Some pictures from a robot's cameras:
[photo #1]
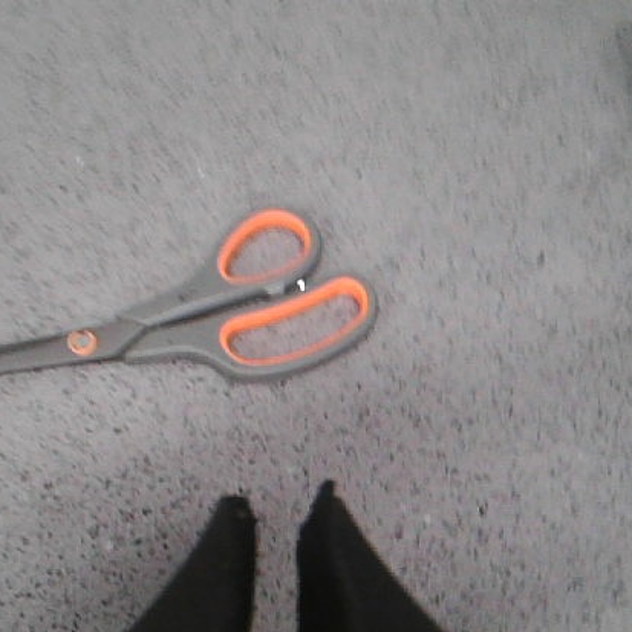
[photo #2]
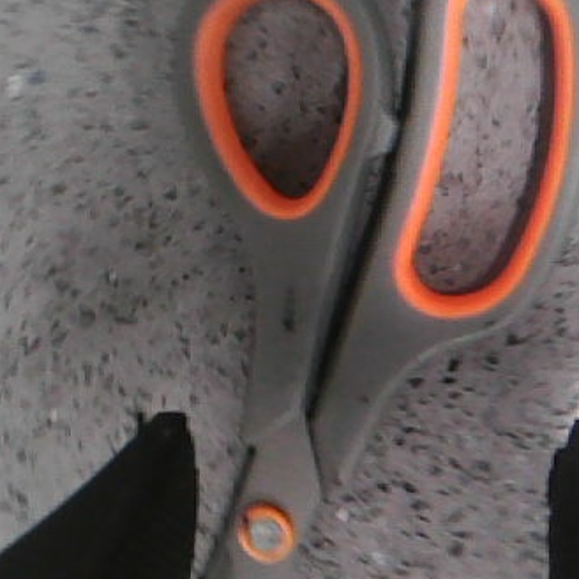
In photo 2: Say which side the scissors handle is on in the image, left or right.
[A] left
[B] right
B
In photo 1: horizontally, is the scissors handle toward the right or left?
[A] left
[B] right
A
